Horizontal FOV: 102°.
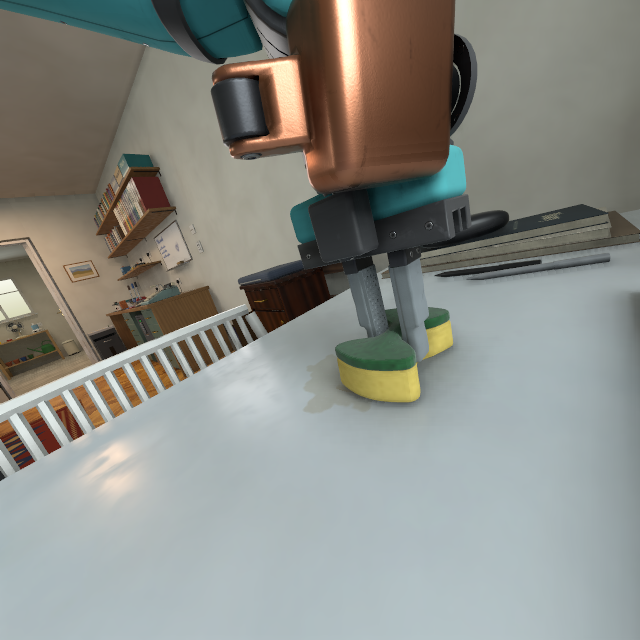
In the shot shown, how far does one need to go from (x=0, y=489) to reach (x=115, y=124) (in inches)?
145.74

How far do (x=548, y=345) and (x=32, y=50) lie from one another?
3.121 m

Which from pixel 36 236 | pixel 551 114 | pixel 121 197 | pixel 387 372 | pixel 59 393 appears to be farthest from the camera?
pixel 36 236

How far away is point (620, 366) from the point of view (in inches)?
5.72

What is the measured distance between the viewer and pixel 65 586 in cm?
11.7

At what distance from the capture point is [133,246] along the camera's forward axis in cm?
374.6

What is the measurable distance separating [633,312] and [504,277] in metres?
0.167

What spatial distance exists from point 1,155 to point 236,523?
14.259ft

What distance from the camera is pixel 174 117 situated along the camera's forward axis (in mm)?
2025

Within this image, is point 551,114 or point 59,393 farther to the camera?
point 551,114

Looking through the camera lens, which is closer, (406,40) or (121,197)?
(406,40)

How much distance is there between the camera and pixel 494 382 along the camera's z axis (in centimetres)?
16.2

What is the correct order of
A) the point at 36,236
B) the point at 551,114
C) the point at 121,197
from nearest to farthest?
the point at 551,114
the point at 121,197
the point at 36,236

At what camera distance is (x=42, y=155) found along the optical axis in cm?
276.7

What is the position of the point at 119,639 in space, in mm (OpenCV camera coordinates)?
(-72, 114, 93)

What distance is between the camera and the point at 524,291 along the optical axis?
0.931ft

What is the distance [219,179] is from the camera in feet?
6.466

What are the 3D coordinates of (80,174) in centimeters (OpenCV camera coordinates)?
(-310.6, -188.7, 336.0)

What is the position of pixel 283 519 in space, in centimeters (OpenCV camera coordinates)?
(-1.7, 9.0, 11.7)

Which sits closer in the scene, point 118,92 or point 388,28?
point 388,28

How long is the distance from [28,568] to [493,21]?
1441mm

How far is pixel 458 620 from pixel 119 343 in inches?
193.71

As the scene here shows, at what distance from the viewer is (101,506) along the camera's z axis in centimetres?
15.8
